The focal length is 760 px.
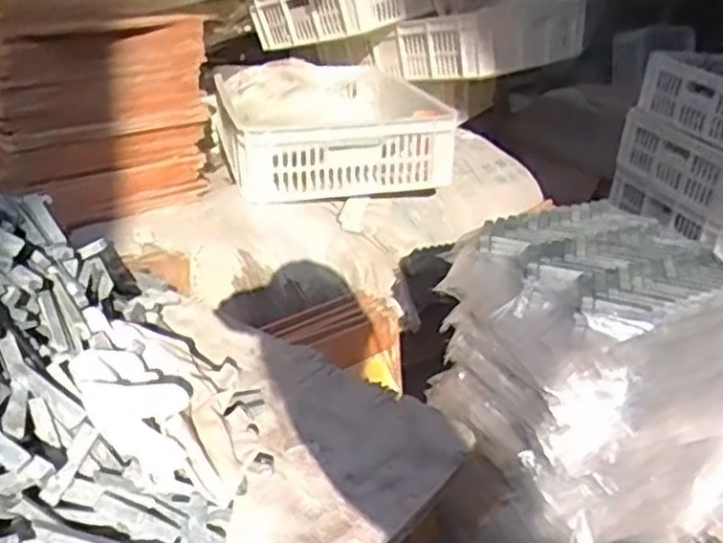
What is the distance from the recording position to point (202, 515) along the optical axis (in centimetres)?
54.5

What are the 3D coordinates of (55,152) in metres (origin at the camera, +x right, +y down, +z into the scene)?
(-0.418, -0.163, 1.033)

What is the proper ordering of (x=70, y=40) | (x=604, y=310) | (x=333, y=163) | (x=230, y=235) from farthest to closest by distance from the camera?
(x=333, y=163)
(x=230, y=235)
(x=70, y=40)
(x=604, y=310)

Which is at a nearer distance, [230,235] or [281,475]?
[281,475]

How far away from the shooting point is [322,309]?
3.722ft

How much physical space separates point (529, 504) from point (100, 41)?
0.818m

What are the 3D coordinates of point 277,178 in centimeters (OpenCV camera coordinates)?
(-13.7, -15.2, 123.4)

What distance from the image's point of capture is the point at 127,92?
3.456ft

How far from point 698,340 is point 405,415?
403 mm

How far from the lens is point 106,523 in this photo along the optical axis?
515 millimetres

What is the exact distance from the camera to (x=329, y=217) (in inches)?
49.48

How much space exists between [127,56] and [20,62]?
0.143m

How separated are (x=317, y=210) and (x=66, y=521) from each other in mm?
817

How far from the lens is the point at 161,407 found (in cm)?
53.7

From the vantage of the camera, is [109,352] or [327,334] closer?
[109,352]

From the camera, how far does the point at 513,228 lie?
0.945 metres

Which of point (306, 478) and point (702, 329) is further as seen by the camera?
point (702, 329)

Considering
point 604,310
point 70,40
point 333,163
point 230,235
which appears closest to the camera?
point 604,310

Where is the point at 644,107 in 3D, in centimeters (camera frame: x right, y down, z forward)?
(58.6, -34.0, 156.6)

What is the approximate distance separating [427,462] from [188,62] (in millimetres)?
713

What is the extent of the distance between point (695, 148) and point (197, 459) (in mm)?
1246

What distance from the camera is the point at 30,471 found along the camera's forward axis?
475 mm

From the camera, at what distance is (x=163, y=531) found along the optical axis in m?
0.529
